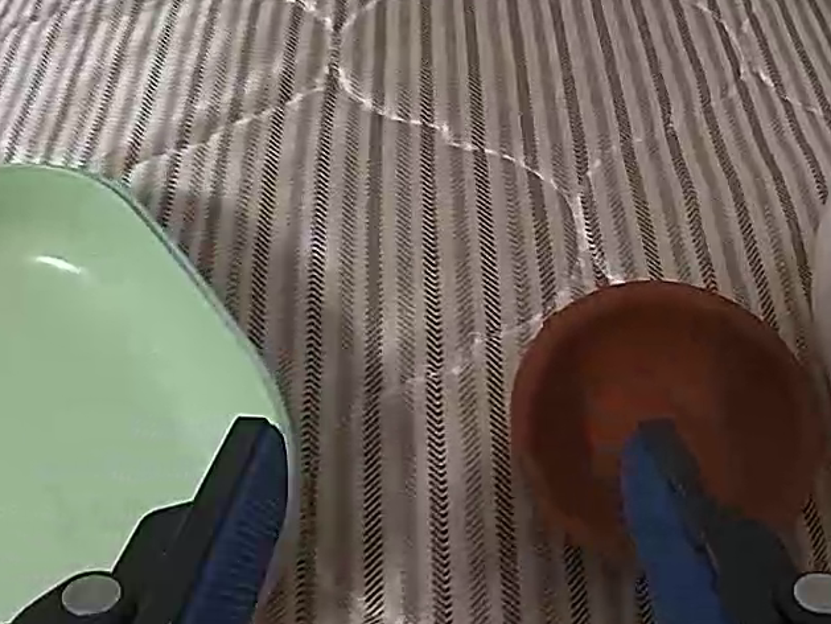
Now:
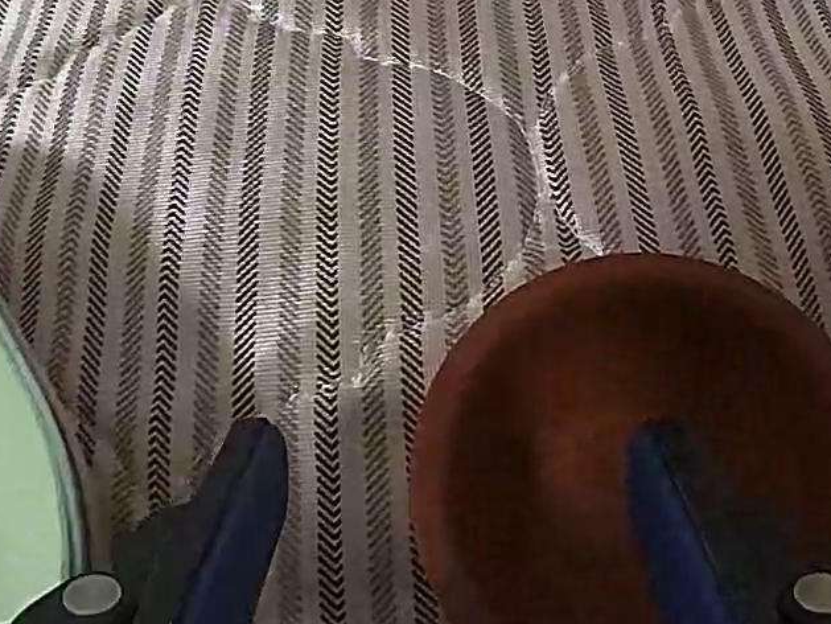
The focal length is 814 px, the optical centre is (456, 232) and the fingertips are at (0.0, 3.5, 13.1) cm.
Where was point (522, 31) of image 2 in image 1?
[566, 126]
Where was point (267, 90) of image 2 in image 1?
[380, 164]
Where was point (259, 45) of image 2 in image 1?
[371, 129]
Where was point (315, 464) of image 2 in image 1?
[426, 430]
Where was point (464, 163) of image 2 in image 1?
[527, 223]
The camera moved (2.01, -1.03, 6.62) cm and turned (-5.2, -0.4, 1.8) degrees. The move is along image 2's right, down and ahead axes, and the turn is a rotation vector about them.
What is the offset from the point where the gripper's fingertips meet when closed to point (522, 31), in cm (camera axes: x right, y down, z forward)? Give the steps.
Same point in image 1: (566, 126)
Lens distortion: small
Without the rotation = (566, 126) rotated by (5.2, 0.4, -1.8) degrees = (569, 46)
Shift in x = 569 - 522 = 47 px
Pixels from centre = 569 - 456 = 113 px
Depth = (focal length * move right - pixels from centre * move ahead) / shift = (814 * 2.01 - 113 * 6.62) / 47 = (1636.14 - 748.06) / 47 = 888.08 / 47 = 18.9 cm
Right of the camera = (x - centre x) * depth / focal length = (522 - 456) * 18.9 / 814 = 1.5 cm
Down from the camera = (y - centre y) * depth / focal length = (31 - 232) * 18.9 / 814 = -4.7 cm
From the fingertips = (right, down, depth) - fingertips = (1.5, -4.7, 18.9) - (0.0, 3.5, 13.1) = (1.5, -8.2, 5.8) cm
Would closing now pinch that exact spot? no
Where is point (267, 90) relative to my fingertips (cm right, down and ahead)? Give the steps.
Same point in image 1: (380, 164)
Lens distortion: small
Without the rotation = (380, 164) rotated by (5.2, 0.4, -1.8) degrees = (382, 91)
Shift in x = 382 - 267 = 115 px
Pixels from centre = 382 - 456 = -74 px
Depth = (focal length * move right - pixels from centre * move ahead) / shift = (814 * 2.01 - (-74) * 6.62) / 115 = (1636.14 - (-489.88)) / 115 = 2126.02 / 115 = 18.5 cm
Right of the camera = (x - centre x) * depth / focal length = (267 - 456) * 18.5 / 814 = -4.3 cm
Down from the camera = (y - centre y) * depth / focal length = (90 - 232) * 18.5 / 814 = -3.2 cm
From the fingertips = (right, down, depth) - fingertips = (-4.3, -3.2, 18.5) - (0.0, 3.5, 13.1) = (-4.3, -6.7, 5.4) cm
Would closing now pinch that exact spot? no
